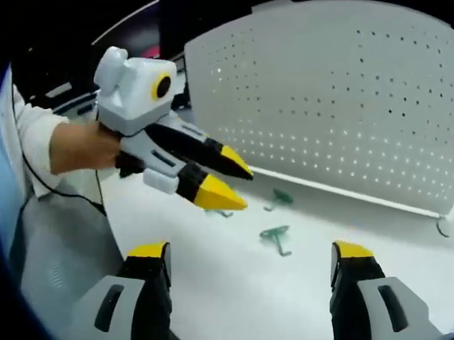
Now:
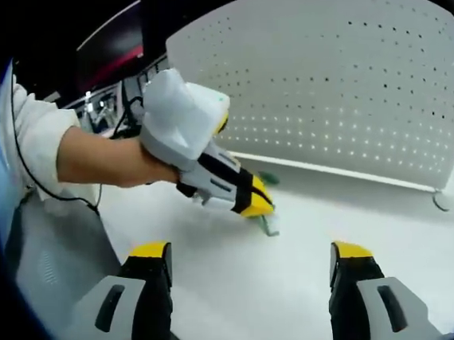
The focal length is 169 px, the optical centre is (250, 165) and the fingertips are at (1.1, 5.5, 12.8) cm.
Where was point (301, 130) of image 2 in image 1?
[317, 151]
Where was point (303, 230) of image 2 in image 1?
[314, 251]
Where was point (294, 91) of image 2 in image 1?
[308, 111]
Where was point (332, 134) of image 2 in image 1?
[347, 157]
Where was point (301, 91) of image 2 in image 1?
[315, 111]
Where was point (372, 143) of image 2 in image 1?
[385, 169]
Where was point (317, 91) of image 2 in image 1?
[330, 113]
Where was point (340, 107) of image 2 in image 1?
[352, 129]
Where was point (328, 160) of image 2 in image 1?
[341, 182]
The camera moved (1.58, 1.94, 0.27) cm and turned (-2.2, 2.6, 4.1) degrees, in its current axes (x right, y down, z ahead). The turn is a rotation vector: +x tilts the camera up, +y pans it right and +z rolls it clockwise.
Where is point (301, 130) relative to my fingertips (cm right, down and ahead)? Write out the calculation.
Match in image 1: (317, 151)
Lens distortion: too large to triangulate
Estimated depth ≈ 30.8 cm
Right of the camera ≈ 9.7 cm
Down from the camera ≈ -6.8 cm
Offset = (right, down, depth) - fingertips = (9.7, -6.8, 30.8) - (1.1, 5.5, 12.8) = (8.6, -12.3, 18.0) cm
Would the fingertips close on that exact spot? no
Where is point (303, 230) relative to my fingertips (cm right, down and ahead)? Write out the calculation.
Match in image 1: (314, 251)
Lens distortion: too large to triangulate
Estimated depth ≈ 20.9 cm
Right of the camera ≈ 7.2 cm
Down from the camera ≈ 8.8 cm
Offset = (right, down, depth) - fingertips = (7.2, 8.8, 20.9) - (1.1, 5.5, 12.8) = (6.1, 3.3, 8.1) cm
Would the fingertips close on that exact spot? no
